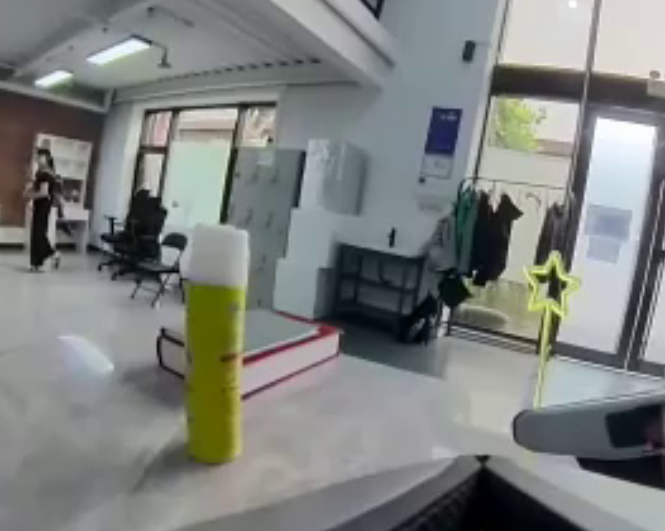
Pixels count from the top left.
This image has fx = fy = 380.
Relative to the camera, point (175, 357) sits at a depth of 59 cm.
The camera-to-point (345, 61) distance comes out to 334 cm.
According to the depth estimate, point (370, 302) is 384 cm from the camera.
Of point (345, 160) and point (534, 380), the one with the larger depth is point (345, 160).
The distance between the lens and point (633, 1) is 252 cm.
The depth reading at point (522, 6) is 317 cm.
